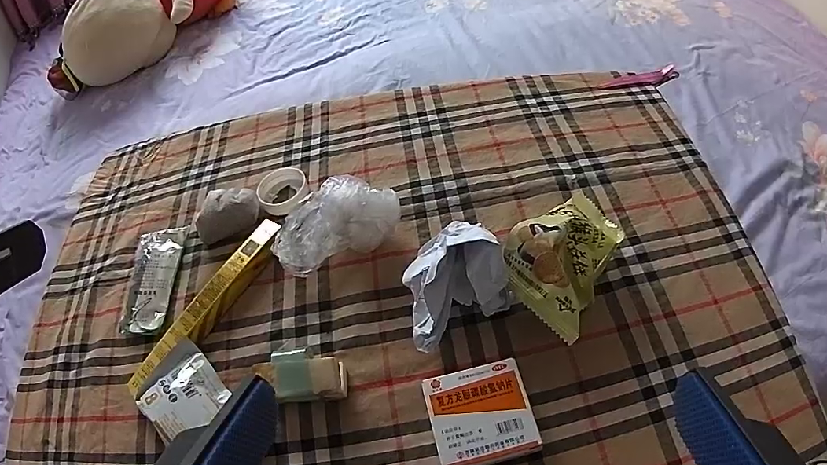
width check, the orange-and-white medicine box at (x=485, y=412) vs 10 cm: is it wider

No.

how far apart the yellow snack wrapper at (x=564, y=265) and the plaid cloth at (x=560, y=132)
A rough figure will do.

0.16 m.

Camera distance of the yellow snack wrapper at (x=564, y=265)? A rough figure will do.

0.25 m.

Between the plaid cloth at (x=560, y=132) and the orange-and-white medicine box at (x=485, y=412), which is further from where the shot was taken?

The plaid cloth.

